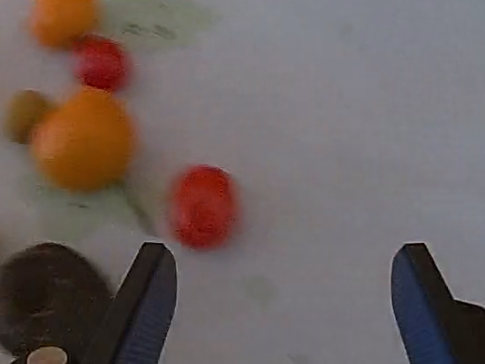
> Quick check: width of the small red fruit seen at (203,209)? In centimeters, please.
About 2.5 centimeters, judging by the image.
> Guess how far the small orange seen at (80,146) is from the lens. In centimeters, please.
That's 18.5 centimeters.
